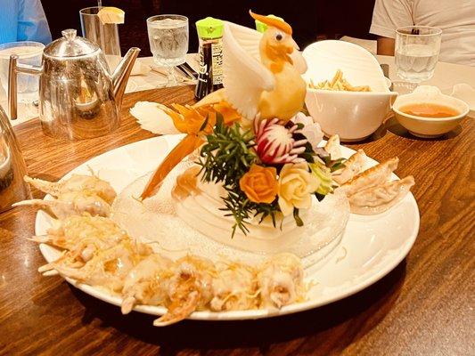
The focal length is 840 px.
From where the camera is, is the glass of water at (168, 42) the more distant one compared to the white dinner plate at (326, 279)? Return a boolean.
true

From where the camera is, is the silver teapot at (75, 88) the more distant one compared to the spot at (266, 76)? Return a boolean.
true

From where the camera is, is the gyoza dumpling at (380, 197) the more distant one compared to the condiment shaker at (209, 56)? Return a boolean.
false

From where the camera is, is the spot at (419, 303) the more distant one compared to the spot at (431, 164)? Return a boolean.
false

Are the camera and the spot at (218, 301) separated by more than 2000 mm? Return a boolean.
false

